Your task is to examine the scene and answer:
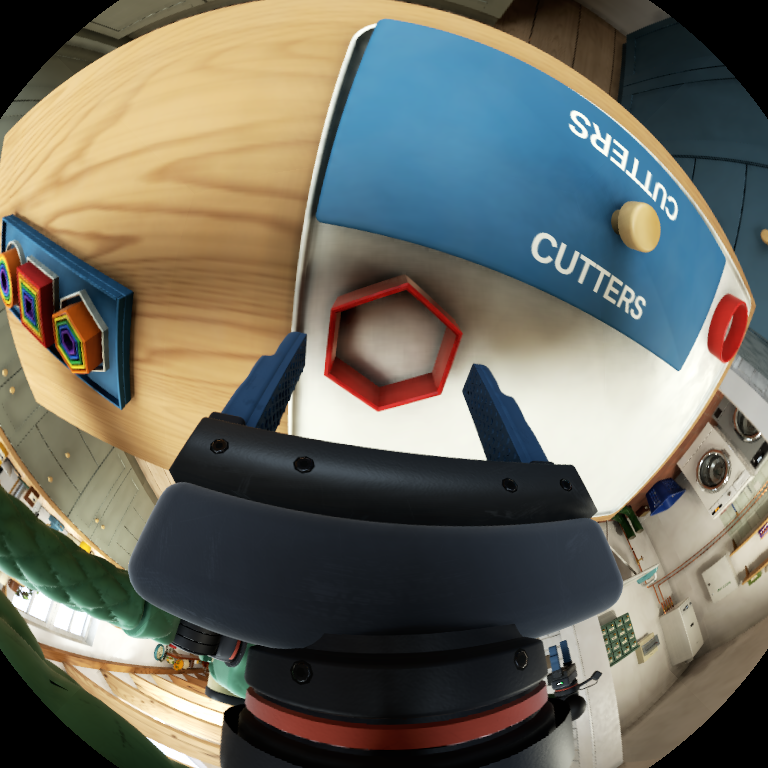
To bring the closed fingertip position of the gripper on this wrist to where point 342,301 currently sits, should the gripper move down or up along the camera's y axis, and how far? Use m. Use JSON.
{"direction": "up", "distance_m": 0.035}

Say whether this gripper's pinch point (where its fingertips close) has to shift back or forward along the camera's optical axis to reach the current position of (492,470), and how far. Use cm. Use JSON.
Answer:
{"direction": "back", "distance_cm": 8.5}

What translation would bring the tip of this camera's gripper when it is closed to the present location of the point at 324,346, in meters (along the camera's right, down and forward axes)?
(-0.044, -0.014, 0.036)

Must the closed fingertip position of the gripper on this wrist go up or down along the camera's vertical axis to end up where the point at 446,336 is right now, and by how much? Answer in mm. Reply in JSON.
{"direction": "up", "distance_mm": 19}

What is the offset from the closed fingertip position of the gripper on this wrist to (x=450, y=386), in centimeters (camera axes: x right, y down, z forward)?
(4.7, 1.3, 5.4)

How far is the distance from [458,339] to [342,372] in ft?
0.25

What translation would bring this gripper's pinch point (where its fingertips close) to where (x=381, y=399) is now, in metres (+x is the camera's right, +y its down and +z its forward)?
(-0.005, 0.022, 0.040)

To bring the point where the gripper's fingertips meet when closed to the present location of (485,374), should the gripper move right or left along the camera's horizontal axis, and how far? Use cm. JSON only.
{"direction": "right", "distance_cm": 5.0}

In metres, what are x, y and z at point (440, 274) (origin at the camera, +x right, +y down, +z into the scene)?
(0.035, -0.067, 0.161)

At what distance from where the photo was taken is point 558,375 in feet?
0.66

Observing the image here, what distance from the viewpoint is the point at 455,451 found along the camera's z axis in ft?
0.81

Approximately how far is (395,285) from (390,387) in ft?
0.26

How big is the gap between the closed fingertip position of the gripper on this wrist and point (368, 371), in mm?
49

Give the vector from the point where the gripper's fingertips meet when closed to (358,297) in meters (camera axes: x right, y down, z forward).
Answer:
(-0.017, -0.036, -0.004)

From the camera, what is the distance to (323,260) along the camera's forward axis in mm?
156

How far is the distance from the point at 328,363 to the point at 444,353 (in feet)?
0.24

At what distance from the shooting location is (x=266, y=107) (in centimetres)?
10.1

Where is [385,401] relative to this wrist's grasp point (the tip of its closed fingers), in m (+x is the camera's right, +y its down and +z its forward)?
(-0.002, 0.023, 0.036)

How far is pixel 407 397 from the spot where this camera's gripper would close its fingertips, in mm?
40

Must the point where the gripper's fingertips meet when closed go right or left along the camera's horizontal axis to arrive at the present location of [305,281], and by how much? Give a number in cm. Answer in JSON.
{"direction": "left", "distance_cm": 5.1}
